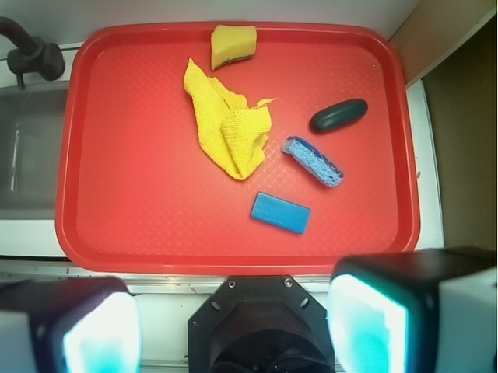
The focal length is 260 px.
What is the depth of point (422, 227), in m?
0.298
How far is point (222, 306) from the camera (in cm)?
26.0
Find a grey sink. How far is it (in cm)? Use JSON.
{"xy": [31, 155], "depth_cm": 30.2}
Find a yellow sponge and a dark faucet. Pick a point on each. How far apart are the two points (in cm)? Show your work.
Yellow sponge: at (232, 45), depth ≈ 29.8 cm
Dark faucet: at (31, 55), depth ≈ 27.3 cm
Gap across the image ≈ 23.5 cm
Depth gap = 29.8 - 27.3 = 2.5 cm
Total distance = sqrt(gap across the image^2 + depth gap^2) = sqrt(23.5^2 + 2.5^2) = 23.6 cm
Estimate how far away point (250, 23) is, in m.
0.312
